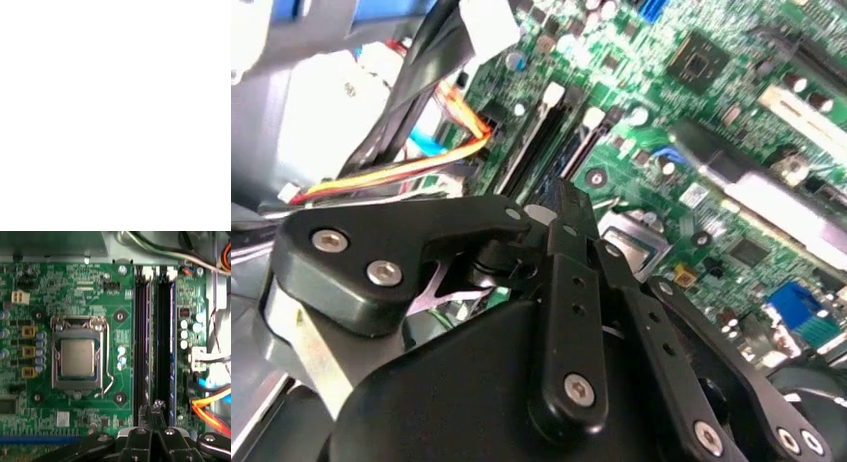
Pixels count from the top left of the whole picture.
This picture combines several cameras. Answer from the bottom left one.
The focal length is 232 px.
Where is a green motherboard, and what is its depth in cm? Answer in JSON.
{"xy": [97, 287], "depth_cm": 21.4}
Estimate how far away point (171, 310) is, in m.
0.196
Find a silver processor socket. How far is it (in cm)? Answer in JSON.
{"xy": [76, 358], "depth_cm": 20.6}
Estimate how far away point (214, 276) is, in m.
0.223
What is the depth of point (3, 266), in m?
0.211
